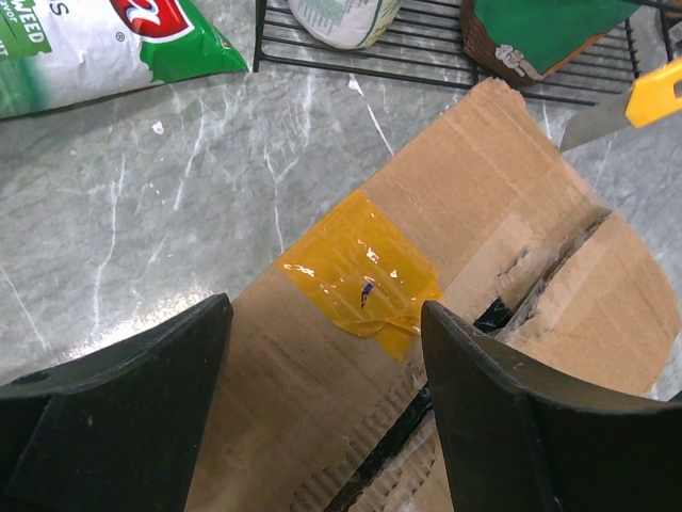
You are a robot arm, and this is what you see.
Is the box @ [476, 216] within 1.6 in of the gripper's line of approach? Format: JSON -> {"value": false}
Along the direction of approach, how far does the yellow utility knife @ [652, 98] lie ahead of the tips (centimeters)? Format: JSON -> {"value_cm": 8.8}
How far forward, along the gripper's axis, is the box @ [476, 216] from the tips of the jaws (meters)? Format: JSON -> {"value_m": 0.050}
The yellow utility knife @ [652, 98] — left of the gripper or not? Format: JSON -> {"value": false}
